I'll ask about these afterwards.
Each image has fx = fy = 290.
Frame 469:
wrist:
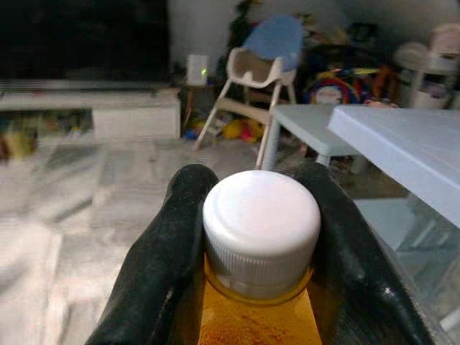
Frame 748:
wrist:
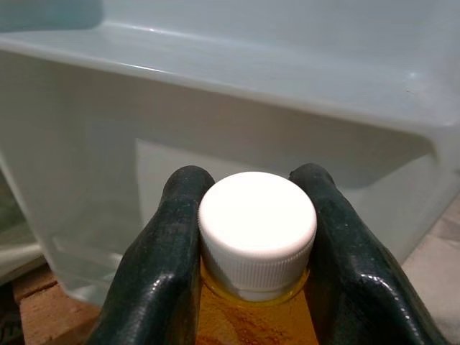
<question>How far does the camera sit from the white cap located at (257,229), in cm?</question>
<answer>6.4 centimetres</answer>
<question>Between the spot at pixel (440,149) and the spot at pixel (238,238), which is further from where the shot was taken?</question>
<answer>The spot at pixel (440,149)</answer>
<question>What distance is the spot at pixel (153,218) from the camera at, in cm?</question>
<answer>6.8 centimetres</answer>
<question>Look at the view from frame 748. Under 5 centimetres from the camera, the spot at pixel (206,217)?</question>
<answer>No</answer>
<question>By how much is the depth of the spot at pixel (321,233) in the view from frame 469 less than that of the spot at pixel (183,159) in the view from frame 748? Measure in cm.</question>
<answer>20.4 centimetres</answer>
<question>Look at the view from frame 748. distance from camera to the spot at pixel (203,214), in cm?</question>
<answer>6.8 centimetres</answer>
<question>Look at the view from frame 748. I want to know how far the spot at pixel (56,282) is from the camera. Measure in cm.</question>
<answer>49.1 centimetres</answer>
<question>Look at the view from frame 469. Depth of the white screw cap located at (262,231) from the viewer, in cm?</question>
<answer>6.2 centimetres</answer>
